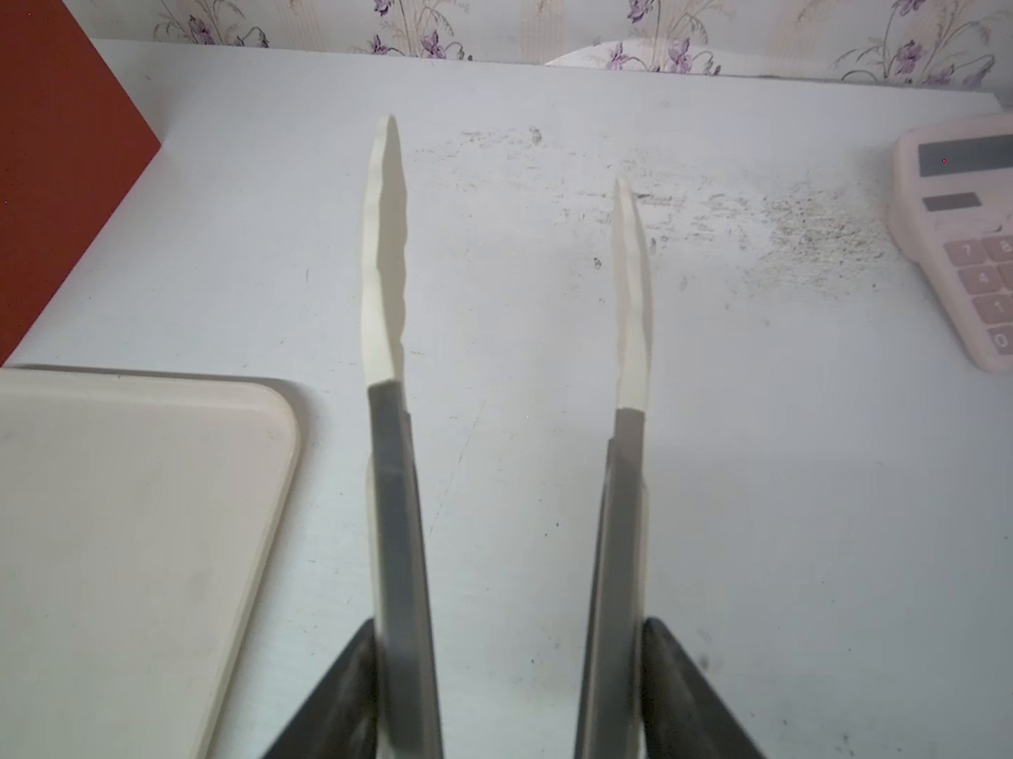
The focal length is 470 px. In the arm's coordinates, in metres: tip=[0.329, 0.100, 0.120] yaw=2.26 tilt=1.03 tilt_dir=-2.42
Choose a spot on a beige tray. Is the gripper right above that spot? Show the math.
Beige tray: pixel (53, 518)
Where the gripper would land: (519, 671)
Error right in the image: about -0.230 m
Error up in the image: about 0.059 m
Image right, in the arm's axes = (cos(yaw), sin(yaw)) = (cos(2.26), sin(2.26)) = (-0.636, 0.772)
Image up, in the arm's axes = (-sin(yaw), cos(yaw)) = (-0.772, -0.636)
Move = error right * image right + error up * image up = -0.230 * (-0.636, 0.772) + 0.059 * (-0.772, -0.636) = (0.101, -0.215) m
Target = tip + move = (0.329, 0.100) + (0.101, -0.215) = (0.430, -0.115) m
Distance to move = sqrt(0.101^2 + (-0.215)^2) = 0.238 m
Lined up (within 0.02 m)? 0.238 >= 0.02, so no
